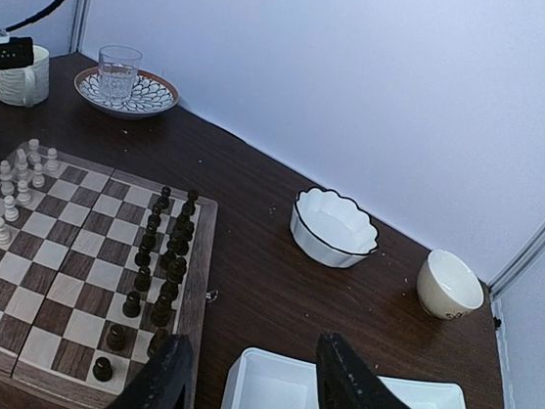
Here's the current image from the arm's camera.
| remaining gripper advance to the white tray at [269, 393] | 95 mm |
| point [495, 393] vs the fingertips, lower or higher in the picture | lower |
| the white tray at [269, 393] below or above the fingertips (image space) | below |
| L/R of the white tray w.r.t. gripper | right |
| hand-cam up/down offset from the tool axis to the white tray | down 207 mm |
